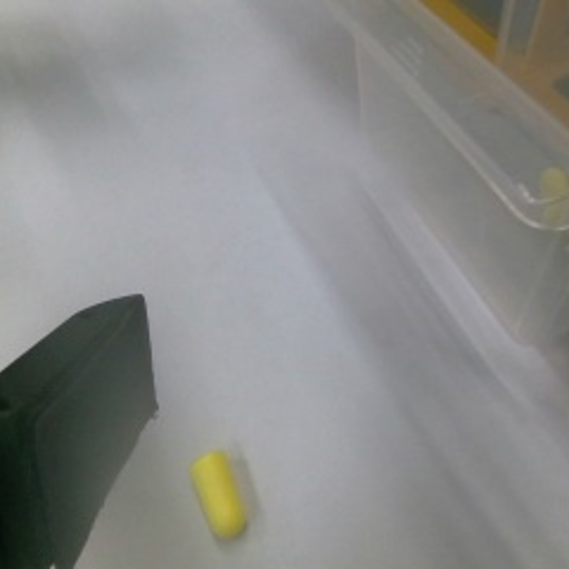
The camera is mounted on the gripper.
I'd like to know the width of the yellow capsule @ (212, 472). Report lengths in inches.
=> 0.5
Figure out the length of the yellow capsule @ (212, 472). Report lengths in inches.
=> 1.0
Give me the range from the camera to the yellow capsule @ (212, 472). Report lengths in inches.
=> 6.4
